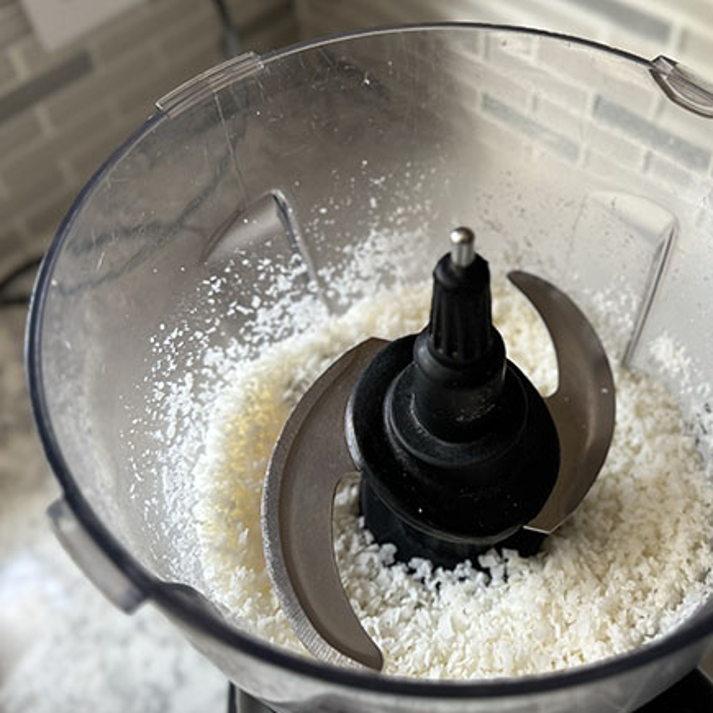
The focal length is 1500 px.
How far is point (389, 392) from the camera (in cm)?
39.1
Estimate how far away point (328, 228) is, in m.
0.480
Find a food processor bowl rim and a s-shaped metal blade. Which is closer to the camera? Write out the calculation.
Food processor bowl rim: at (438, 685), depth ≈ 31.7 cm
S-shaped metal blade: at (313, 515), depth ≈ 40.0 cm
Comparison: 31.7 < 40.0
Closer: food processor bowl rim
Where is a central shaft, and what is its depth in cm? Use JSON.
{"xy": [451, 428], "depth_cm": 37.3}
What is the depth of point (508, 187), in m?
0.481
